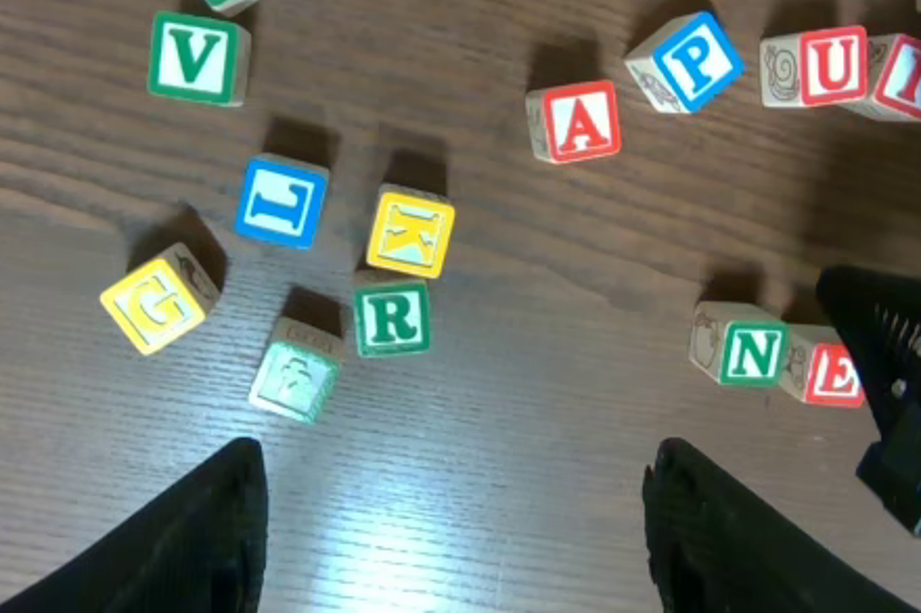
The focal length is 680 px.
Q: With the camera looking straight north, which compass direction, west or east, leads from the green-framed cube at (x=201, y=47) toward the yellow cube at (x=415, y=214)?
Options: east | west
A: east
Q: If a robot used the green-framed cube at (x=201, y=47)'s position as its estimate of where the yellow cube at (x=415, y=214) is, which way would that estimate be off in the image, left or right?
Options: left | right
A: left
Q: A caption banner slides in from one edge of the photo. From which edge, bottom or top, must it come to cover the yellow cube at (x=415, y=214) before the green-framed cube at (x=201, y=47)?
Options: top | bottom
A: bottom
